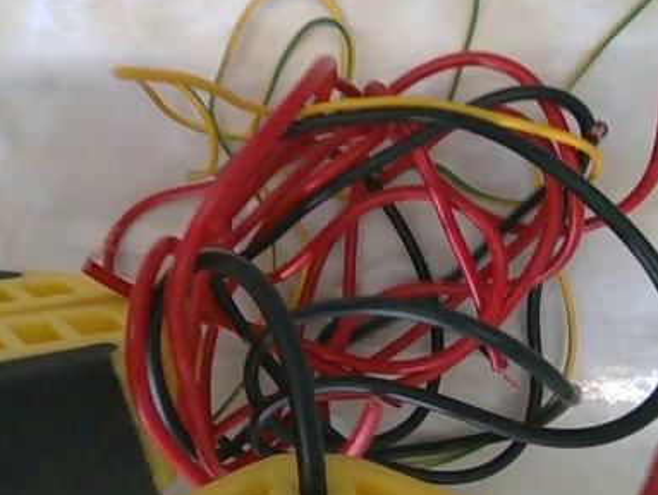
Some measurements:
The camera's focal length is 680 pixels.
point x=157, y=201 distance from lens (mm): 192
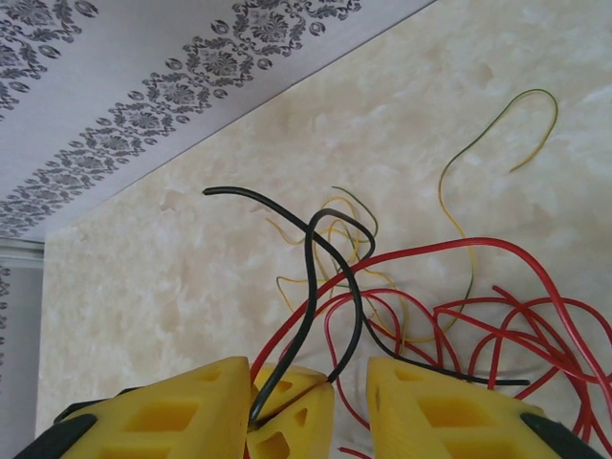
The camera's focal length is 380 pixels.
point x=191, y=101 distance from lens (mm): 389
